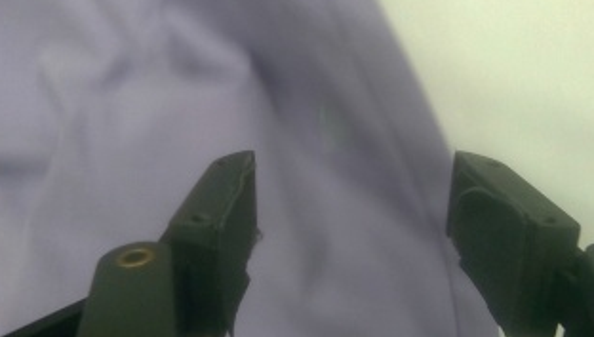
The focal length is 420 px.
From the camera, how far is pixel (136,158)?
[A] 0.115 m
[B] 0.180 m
[B]
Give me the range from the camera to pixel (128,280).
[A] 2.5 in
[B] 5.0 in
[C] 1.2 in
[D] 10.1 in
[A]
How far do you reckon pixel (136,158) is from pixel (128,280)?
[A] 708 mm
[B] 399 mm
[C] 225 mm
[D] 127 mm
[D]
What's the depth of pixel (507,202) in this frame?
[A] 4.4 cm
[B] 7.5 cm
[B]
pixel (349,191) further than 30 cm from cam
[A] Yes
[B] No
[B]
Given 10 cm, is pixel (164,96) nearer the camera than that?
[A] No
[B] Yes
[A]
